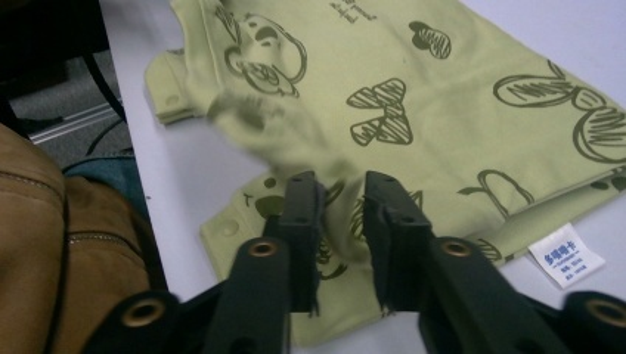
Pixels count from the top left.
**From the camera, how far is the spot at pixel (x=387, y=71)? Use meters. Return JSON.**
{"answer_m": 0.182}

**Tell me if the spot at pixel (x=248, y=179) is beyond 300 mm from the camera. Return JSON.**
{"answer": false}

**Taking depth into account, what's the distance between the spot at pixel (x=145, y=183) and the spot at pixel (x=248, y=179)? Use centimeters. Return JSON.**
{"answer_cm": 6.3}

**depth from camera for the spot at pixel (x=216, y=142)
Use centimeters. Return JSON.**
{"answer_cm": 20.2}

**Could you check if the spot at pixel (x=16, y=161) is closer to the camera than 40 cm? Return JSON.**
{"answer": true}

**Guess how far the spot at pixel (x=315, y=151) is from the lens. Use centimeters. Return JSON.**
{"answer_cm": 14.4}

